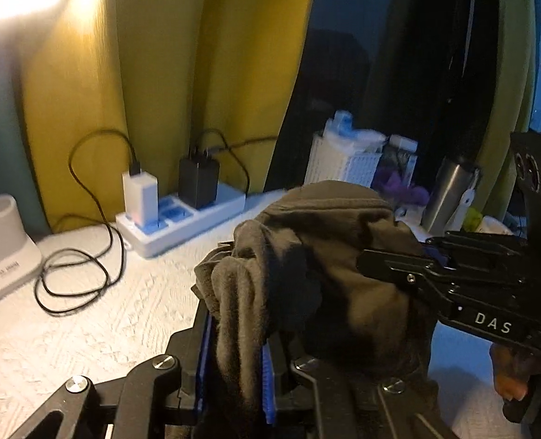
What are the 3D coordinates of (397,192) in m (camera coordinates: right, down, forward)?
(0.251, -0.056, 0.519)

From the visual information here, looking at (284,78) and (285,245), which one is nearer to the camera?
(285,245)

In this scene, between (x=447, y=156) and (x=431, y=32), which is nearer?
(x=447, y=156)

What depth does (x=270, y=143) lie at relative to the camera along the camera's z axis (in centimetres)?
42.8

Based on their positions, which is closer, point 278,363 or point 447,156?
point 278,363

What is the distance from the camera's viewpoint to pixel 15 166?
218 mm

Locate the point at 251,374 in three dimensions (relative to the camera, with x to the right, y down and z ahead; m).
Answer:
(-0.005, 0.051, 0.084)

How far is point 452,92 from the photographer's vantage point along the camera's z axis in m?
0.743

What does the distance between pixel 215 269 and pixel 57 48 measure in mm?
262

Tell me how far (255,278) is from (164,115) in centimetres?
28.9

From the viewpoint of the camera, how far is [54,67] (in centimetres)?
18.6

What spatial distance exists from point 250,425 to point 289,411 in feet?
0.089

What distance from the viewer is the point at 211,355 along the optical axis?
0.089 m

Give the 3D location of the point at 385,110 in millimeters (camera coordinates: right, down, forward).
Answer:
(309, -288, 671)

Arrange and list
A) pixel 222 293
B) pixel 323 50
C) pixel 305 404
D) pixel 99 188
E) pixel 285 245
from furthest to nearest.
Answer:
pixel 323 50, pixel 99 188, pixel 285 245, pixel 222 293, pixel 305 404

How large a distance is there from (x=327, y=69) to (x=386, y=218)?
464 millimetres

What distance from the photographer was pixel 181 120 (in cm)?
34.4

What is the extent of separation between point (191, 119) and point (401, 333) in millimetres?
354

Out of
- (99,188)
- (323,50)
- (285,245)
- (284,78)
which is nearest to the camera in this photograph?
(285,245)

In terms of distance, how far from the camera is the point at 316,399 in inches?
2.45

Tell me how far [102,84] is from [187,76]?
120 millimetres

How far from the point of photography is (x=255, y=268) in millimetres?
111

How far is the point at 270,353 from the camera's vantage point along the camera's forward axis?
3.24 inches
